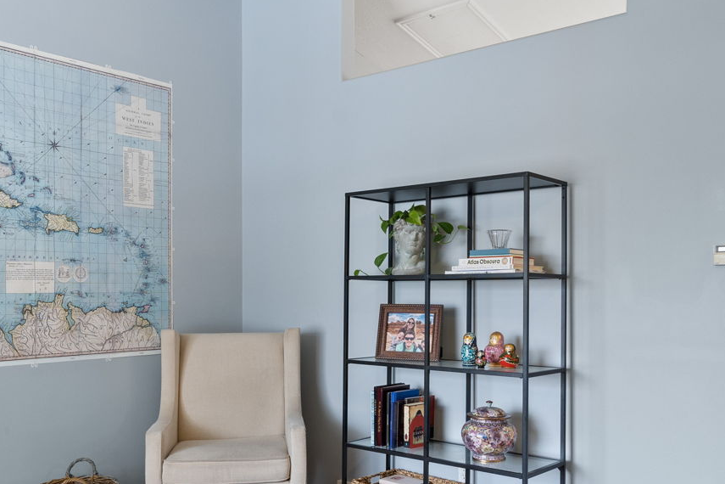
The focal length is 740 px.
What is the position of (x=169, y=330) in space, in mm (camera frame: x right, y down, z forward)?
(-971, 460, 3721)

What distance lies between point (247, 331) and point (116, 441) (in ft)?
3.07

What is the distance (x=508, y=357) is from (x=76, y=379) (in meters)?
2.03

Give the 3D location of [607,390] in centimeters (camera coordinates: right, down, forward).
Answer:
(98, 60, 290)

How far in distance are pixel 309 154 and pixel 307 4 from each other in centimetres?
80

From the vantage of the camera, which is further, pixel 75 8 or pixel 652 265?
pixel 75 8

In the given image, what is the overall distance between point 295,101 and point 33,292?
1.66m

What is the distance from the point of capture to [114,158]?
3.72m

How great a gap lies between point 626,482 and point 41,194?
2.83 m

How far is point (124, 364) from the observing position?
369 cm

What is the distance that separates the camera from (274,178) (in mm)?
4162

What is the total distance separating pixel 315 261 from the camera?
393 cm

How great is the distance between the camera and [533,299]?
10.3ft

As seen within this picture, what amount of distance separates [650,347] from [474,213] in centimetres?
101

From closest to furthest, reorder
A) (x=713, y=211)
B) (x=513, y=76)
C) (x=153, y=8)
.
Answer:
(x=713, y=211) → (x=513, y=76) → (x=153, y=8)

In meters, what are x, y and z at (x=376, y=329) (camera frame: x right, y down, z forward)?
(0.07, 0.45, 3.70)

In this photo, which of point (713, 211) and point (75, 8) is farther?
point (75, 8)

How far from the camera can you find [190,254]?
4022 millimetres

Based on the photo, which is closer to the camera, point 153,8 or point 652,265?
point 652,265

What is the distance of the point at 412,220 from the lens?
3.34 m

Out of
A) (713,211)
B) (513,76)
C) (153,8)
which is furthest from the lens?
(153,8)

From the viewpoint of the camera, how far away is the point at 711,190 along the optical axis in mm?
2696

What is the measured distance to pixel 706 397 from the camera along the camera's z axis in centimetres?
264
